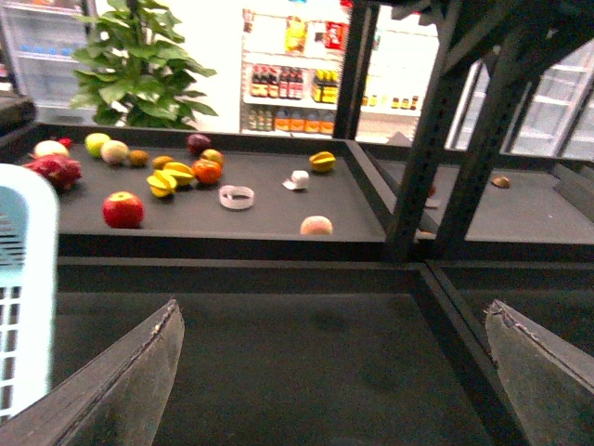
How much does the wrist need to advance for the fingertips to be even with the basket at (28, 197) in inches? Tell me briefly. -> About 6.3 in, forward only.
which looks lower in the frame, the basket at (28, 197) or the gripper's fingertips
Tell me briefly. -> The gripper's fingertips are lower in the frame.
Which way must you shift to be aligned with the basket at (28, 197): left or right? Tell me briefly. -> Left, that's it.
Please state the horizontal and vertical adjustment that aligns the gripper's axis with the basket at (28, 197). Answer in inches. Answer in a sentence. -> You'd move 7.9 in left and 1.7 in down.
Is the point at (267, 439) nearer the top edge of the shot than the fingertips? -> No.
